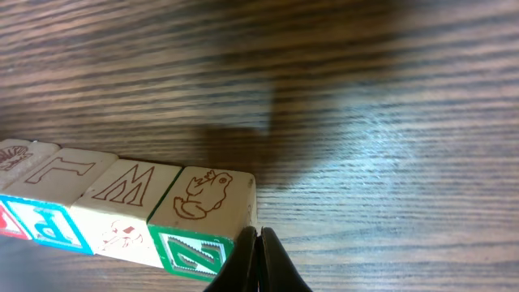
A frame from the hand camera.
**Question:** Suppose a caption reads 'the small wooden block seen at [206, 210] appears on the right side of the pale block seen at [38, 198]'. Is the caption in error?
**Answer:** No

**Question:** Which word wrongly describes where the pale block seen at [38, 198] is relative to the small wooden block seen at [206, 210], left or right?
**Answer:** Right

